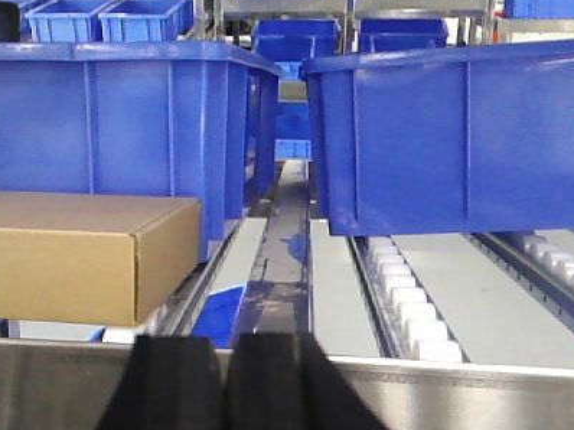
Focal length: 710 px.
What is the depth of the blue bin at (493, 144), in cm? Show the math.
True size ≈ 16.3 cm
Edges: (490, 46), (496, 229)
Size in pixels = sqrt((496 - 490)^2 + (229 - 46)^2) = 183 px
Depth = focal length * true size / size in pixels = 710 * 16.3 / 183 = 63.2 cm
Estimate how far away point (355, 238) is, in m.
0.701
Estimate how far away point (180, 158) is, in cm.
53.8
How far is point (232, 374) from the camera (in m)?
0.102
